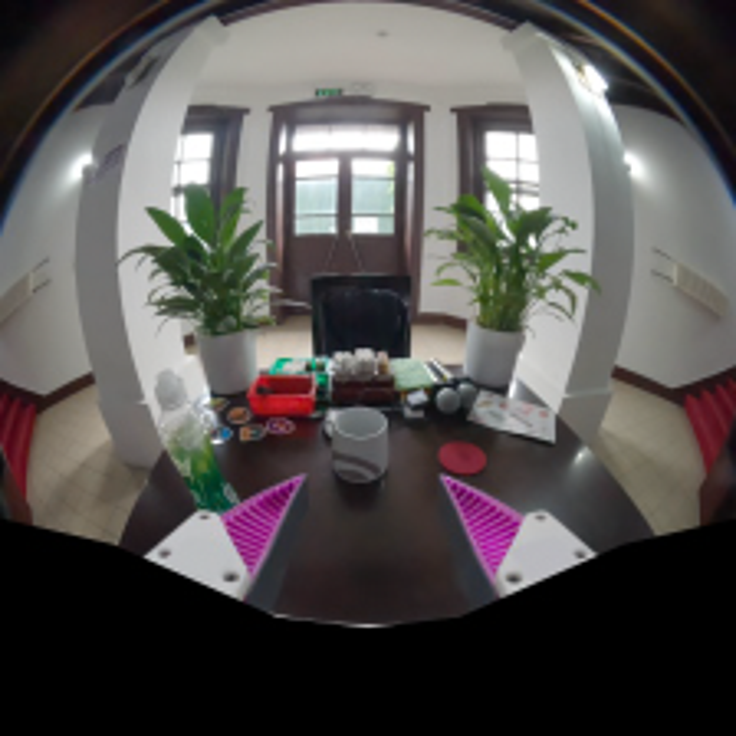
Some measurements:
camera distance: the green bottle located at <205, 464> less than the point at <556, 241>? (Use "None" if it's out of view.) Answer: yep
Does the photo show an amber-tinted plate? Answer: nope
